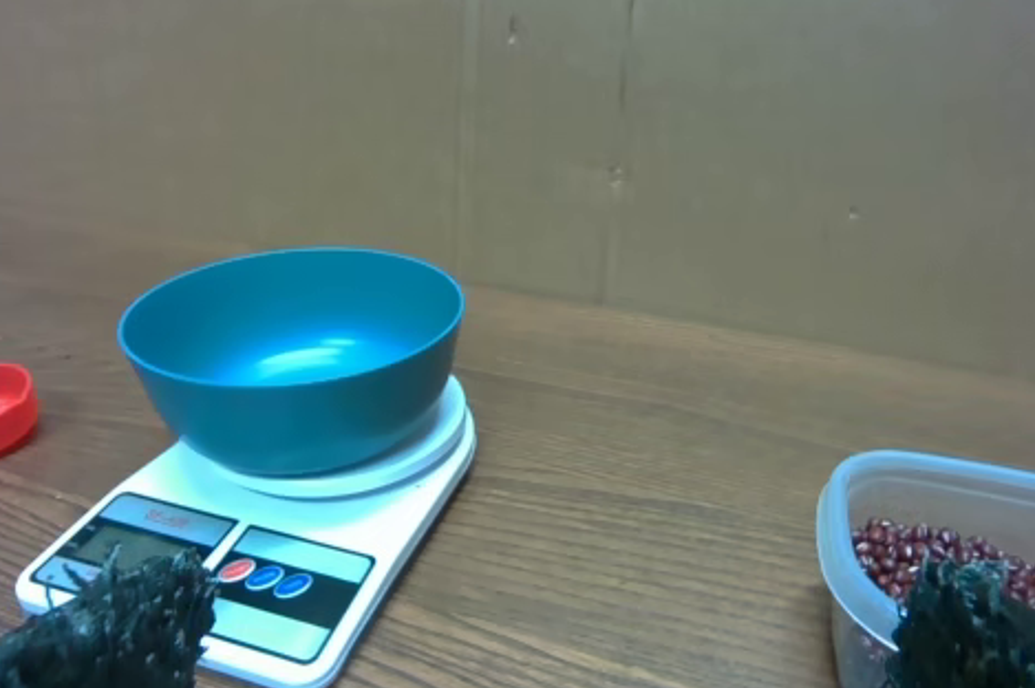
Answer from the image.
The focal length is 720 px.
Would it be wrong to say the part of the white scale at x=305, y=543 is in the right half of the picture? yes
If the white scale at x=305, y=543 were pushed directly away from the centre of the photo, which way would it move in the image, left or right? left
